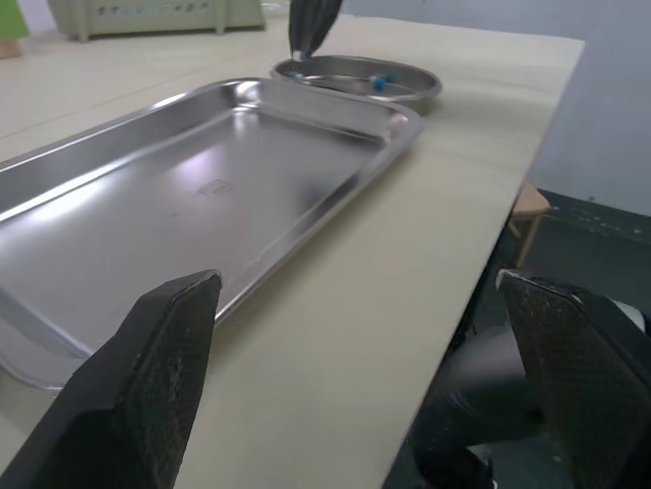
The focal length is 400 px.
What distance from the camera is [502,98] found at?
42.5 cm

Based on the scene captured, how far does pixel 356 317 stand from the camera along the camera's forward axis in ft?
0.600

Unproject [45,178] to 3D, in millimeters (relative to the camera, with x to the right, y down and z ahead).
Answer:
(-189, -44, 265)

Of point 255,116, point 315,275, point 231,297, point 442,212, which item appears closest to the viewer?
point 231,297

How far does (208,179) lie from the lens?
0.930 feet

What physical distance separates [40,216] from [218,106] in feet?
0.603

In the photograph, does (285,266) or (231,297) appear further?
(285,266)

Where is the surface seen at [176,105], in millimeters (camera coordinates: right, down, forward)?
(-128, -118, 338)

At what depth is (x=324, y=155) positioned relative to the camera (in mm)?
311

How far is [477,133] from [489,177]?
79 mm

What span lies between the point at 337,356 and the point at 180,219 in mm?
137

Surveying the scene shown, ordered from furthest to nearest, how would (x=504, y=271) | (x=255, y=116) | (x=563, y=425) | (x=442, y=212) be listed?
(x=255, y=116) → (x=442, y=212) → (x=504, y=271) → (x=563, y=425)

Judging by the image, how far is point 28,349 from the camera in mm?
143

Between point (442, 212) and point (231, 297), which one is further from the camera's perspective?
point (442, 212)

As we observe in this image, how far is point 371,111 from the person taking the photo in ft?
1.083

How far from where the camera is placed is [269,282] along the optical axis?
0.199m

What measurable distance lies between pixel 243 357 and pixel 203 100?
0.273 m

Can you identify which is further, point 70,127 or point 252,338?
point 70,127

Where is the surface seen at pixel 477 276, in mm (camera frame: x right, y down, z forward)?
(78, 16, 206)

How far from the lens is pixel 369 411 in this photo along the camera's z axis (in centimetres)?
14.8

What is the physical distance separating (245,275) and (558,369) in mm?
128

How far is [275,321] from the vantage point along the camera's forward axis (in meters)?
0.180

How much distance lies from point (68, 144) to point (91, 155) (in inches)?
0.61
